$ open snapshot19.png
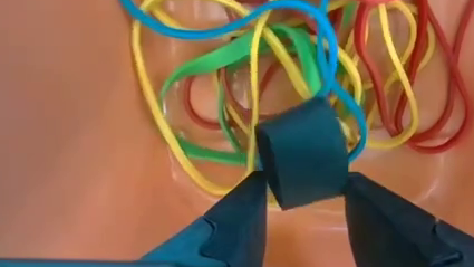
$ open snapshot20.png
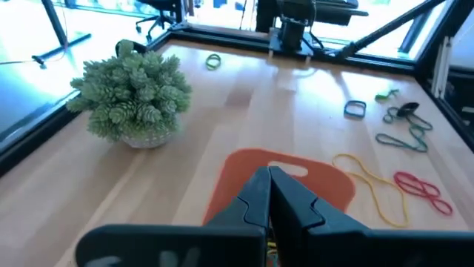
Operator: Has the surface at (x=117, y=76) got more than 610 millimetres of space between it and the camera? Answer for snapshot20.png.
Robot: No
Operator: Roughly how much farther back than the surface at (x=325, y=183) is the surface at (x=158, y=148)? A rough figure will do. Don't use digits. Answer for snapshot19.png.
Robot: Fifty millimetres
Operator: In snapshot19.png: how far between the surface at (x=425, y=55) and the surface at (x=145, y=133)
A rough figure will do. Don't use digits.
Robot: One hundred five millimetres
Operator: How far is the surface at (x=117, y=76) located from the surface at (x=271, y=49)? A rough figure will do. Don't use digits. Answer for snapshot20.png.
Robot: Four hundred ninety-one millimetres
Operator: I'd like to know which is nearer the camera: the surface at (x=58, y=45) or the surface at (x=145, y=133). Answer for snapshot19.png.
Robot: The surface at (x=58, y=45)
